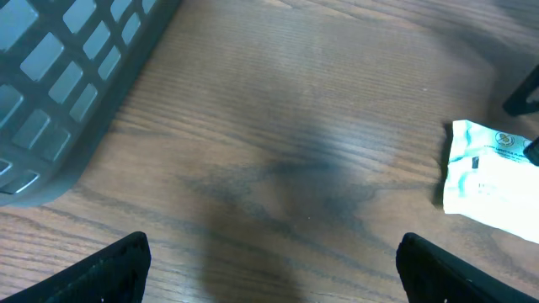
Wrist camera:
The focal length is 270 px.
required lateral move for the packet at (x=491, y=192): Right
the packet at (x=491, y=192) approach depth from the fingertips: 0.104 m
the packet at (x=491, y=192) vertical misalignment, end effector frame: 0.048 m down
